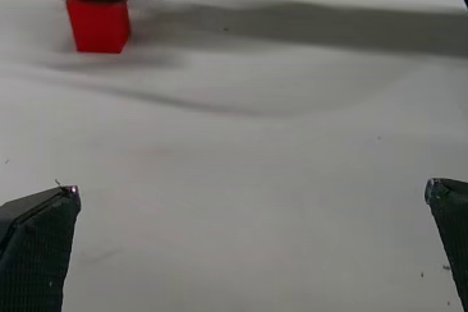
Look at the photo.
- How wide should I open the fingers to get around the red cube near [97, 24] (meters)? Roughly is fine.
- 0.04 meters
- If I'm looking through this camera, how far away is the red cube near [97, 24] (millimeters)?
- 321 millimeters
